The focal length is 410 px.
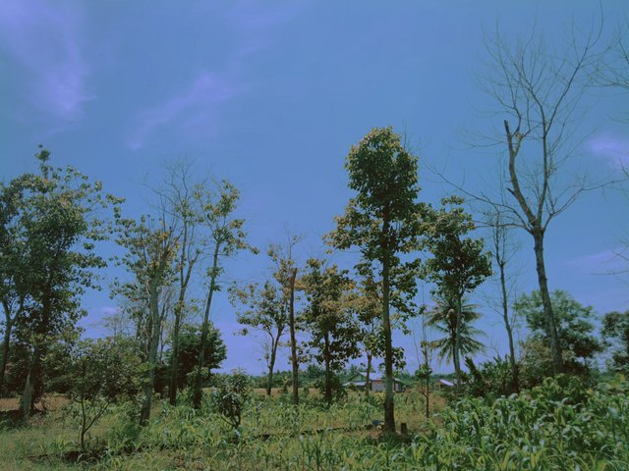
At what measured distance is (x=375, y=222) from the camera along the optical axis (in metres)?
15.1

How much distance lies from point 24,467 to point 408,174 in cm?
1326

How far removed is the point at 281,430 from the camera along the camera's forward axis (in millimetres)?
12117

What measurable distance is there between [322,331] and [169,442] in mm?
13896

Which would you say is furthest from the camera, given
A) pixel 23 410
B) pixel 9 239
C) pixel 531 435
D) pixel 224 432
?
pixel 9 239

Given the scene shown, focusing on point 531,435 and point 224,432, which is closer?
point 531,435

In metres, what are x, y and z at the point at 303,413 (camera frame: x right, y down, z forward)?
(-0.42, 6.60, 15.33)

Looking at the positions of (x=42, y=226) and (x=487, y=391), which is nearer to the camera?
(x=487, y=391)

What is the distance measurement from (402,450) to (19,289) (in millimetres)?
23158

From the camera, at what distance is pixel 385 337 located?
13906 millimetres

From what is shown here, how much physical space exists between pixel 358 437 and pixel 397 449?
12.2 feet

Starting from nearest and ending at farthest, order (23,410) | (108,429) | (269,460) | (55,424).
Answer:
1. (269,460)
2. (108,429)
3. (55,424)
4. (23,410)

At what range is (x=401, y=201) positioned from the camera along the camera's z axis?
14.5 m

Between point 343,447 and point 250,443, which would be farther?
point 250,443

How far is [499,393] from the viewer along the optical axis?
16.7 metres

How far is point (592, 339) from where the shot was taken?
3206 centimetres

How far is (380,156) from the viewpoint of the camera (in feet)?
48.1

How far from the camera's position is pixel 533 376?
19.9m

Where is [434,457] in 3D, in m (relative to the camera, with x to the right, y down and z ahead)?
(1.75, 3.23, 6.02)

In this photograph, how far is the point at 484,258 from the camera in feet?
63.7

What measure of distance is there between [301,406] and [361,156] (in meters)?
10.1

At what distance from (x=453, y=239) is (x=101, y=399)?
15780 mm

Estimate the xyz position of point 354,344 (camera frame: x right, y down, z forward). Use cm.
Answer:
(230, 634, 2400)
